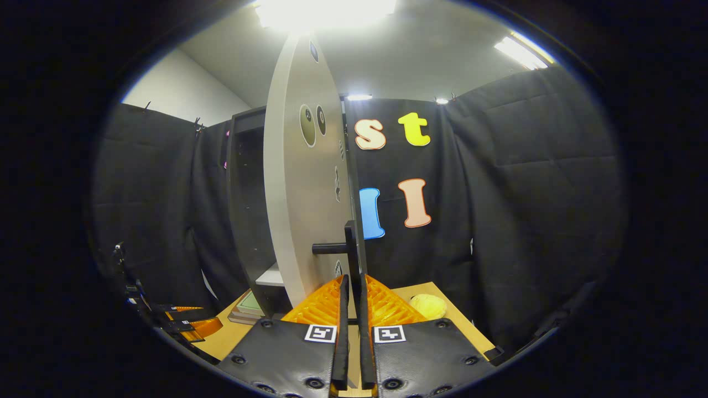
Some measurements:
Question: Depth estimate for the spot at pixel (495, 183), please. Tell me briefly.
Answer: Looks like 69.1cm.

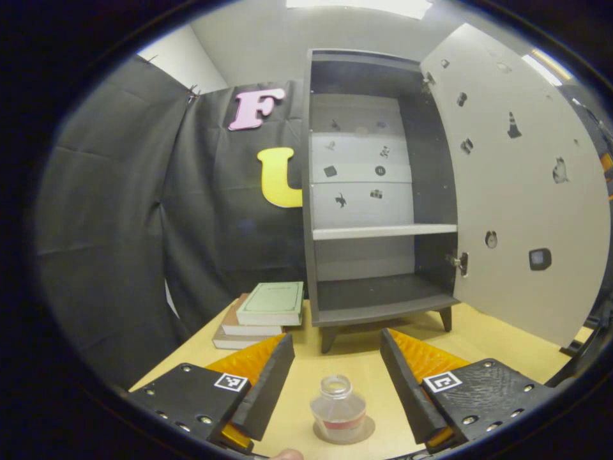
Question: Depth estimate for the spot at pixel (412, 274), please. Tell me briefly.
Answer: Looks like 63.2cm.

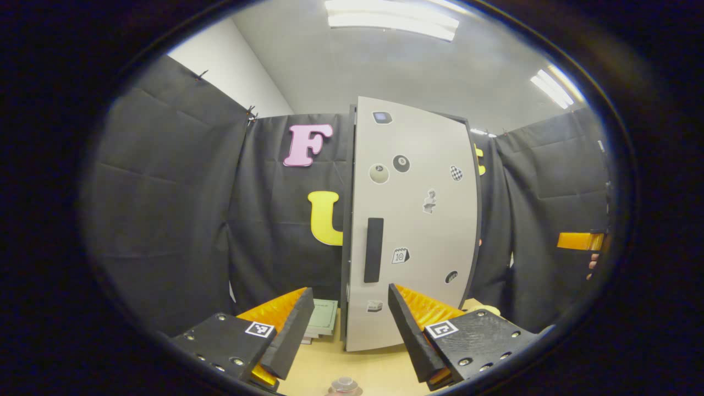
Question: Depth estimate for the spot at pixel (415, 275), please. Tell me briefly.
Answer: Looks like 42.4cm.

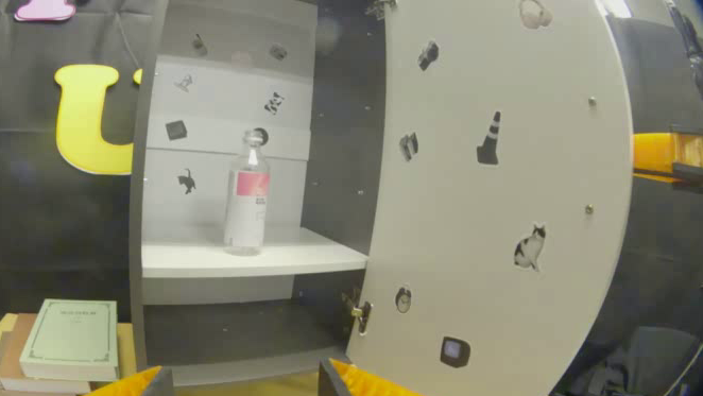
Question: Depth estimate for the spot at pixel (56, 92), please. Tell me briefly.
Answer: Looks like 55.0cm.

